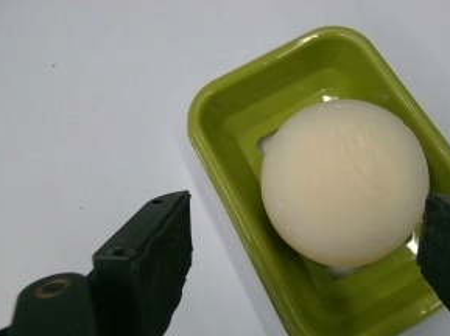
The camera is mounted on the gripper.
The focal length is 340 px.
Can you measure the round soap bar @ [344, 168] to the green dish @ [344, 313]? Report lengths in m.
0.061
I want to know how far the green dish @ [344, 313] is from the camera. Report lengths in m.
0.139
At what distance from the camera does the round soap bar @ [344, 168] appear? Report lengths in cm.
12.5
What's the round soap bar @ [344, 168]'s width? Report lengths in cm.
6.2
